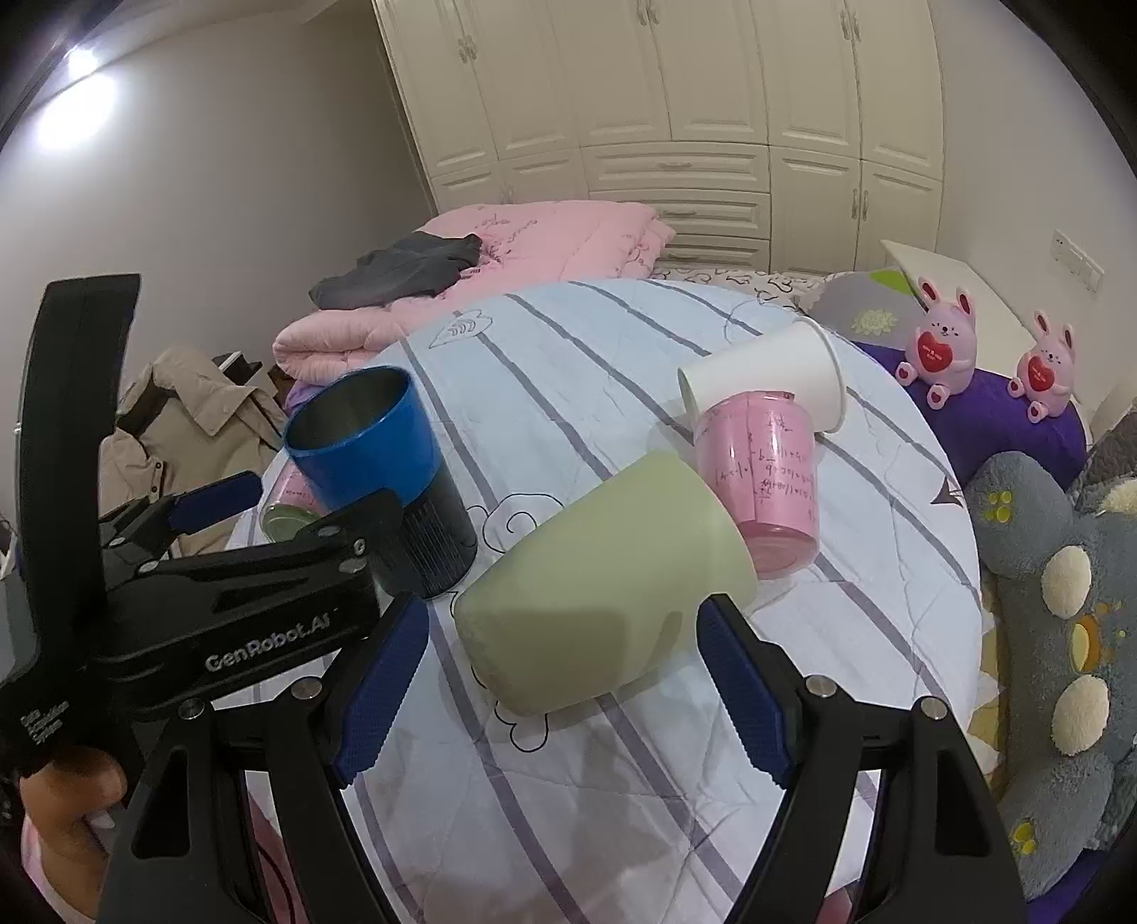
### When the pale green cup at 605,583 is the comparison point, does the white paper cup at 768,377 sit farther from the camera or closer to it?
Farther.

### Should the white paper cup at 768,377 go left or right if it is to be horizontally centred in this photo?
Left.

### Does the pale green cup at 605,583 span more than 200 millimetres in width? Answer yes or no.
No.

### For the white paper cup at 768,377 to reach the location of the pink cup at 761,484, what distances along the camera's left/right, up/down and forward/back are needed?
29 millimetres to the left, 58 millimetres down, 43 millimetres back.

### Ignoring horizontal offset, is the white paper cup at 768,377 down or up from the pale green cup at 605,583 in the frame?
Up.

